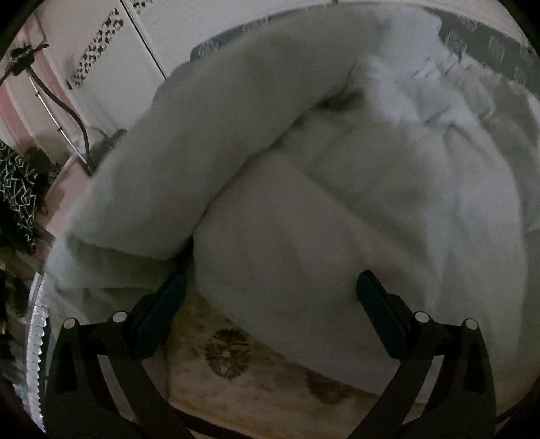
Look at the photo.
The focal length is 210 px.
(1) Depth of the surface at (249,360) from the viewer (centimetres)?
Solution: ~12.1 centimetres
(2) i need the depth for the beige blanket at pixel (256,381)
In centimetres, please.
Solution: ~10.9 centimetres
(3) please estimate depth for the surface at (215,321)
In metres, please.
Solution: ~0.148 metres
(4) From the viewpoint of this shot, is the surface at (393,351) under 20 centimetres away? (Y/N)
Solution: Y
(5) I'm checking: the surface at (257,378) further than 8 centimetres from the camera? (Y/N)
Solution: Y
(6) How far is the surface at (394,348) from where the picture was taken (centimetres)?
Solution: ~6.4 centimetres
